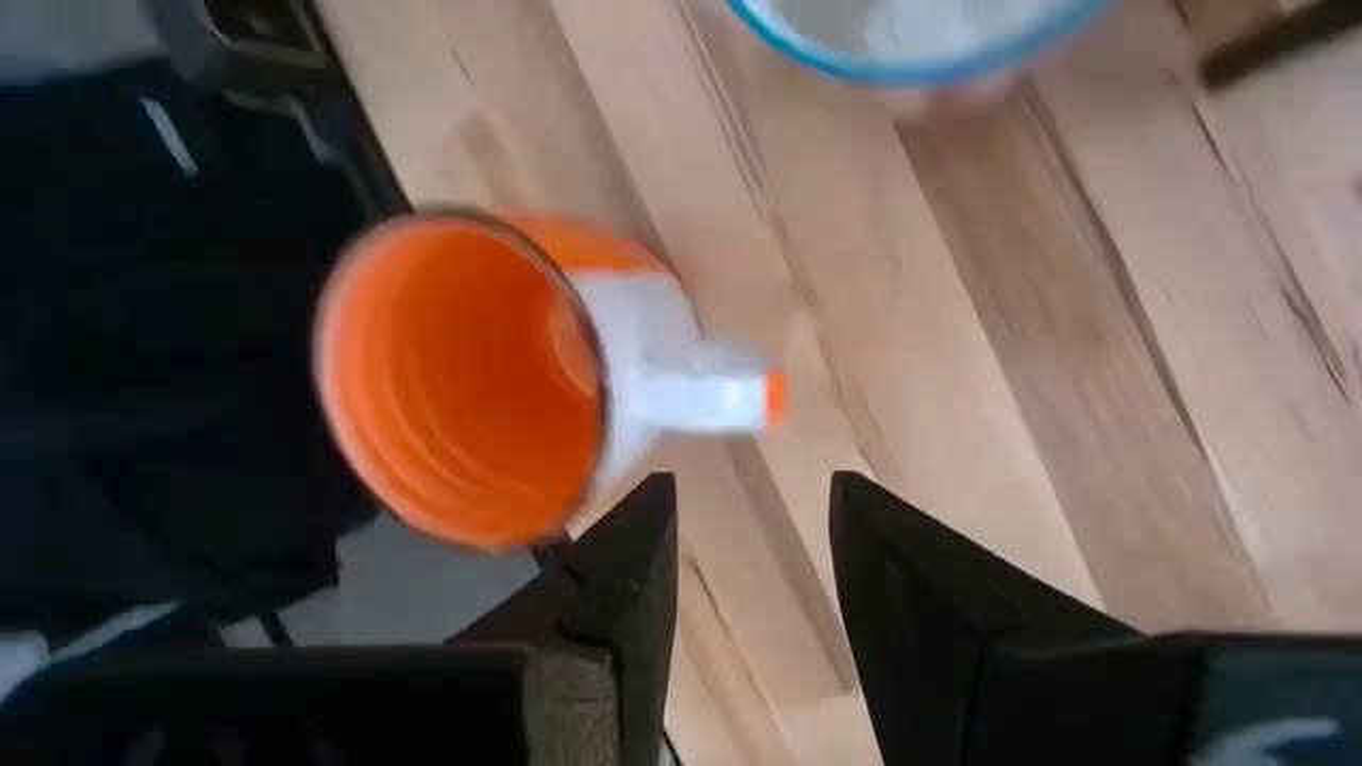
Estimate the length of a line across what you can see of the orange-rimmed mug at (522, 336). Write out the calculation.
Real size ~ 7.5 cm
Opposite edges: (460, 211), (600, 491)
Size in pixels = sqrt((600 - 460)**2 + (491 - 211)**2) = 313 px
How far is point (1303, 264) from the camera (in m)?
0.196
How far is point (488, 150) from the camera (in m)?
0.274
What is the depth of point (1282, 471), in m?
0.207
